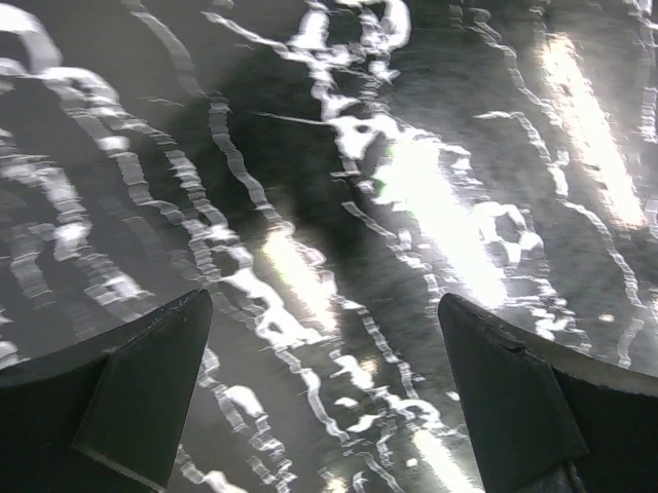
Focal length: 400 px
farther target (the spot at (155, 73), the spot at (568, 335)): The spot at (568, 335)
farther target (the spot at (234, 366), the spot at (349, 195)): The spot at (234, 366)
distance the spot at (349, 195) to the spot at (316, 135): 0.036 metres
sensor-to-spot at (316, 135) distance: 0.203 metres
the spot at (234, 366)–the spot at (625, 198) distance: 0.243 metres
the spot at (625, 198) camera distance: 0.216 metres
